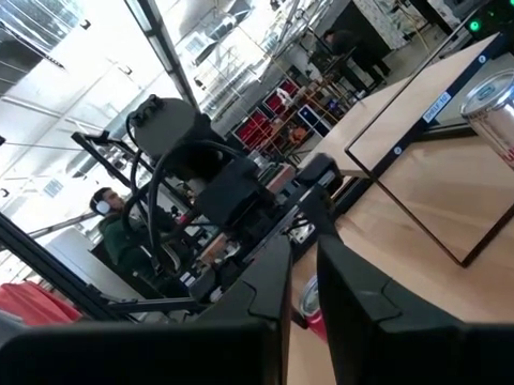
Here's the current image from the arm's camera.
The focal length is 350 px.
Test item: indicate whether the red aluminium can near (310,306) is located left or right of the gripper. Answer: Right.
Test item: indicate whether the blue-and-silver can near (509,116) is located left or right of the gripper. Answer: Right.
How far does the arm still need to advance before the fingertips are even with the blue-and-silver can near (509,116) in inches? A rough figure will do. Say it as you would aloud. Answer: Seven inches.
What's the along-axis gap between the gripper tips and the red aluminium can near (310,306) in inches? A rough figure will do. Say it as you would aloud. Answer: Six inches.
